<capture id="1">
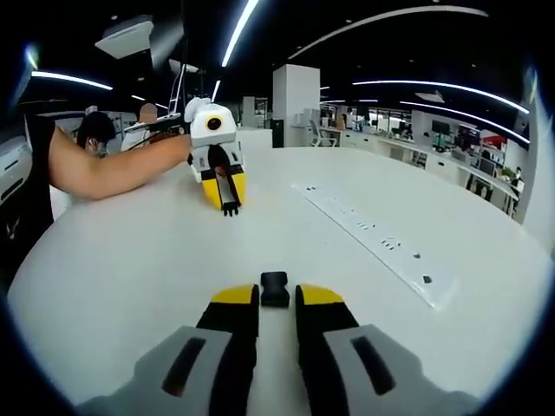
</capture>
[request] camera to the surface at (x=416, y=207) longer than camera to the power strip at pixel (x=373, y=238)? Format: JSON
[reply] {"result": true}
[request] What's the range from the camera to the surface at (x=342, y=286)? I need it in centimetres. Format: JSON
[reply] {"result_cm": 12.7}
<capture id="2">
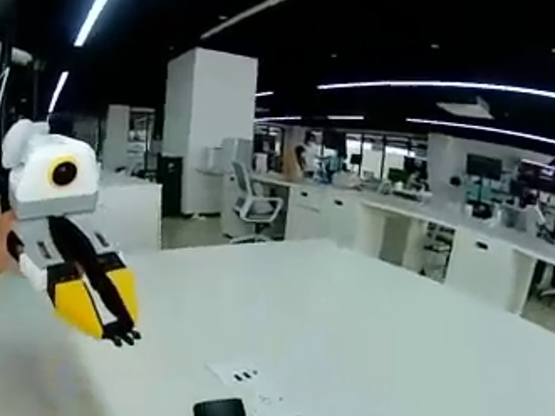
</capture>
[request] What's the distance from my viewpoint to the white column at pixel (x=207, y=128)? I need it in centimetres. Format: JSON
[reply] {"result_cm": 486.3}
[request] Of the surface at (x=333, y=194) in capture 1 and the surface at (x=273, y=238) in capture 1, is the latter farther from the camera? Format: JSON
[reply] {"result": false}
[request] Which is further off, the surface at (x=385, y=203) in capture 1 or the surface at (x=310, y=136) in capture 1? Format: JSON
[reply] {"result": "surface at (x=310, y=136) in capture 1"}
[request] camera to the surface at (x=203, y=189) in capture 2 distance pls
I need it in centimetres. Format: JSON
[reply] {"result_cm": 487.1}
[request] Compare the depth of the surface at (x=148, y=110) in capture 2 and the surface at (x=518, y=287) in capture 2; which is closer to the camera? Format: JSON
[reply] {"result": "surface at (x=518, y=287) in capture 2"}
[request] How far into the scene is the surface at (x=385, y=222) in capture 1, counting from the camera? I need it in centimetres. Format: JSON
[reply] {"result_cm": 20.7}
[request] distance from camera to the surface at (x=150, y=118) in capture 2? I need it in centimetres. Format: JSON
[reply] {"result_cm": 536.4}
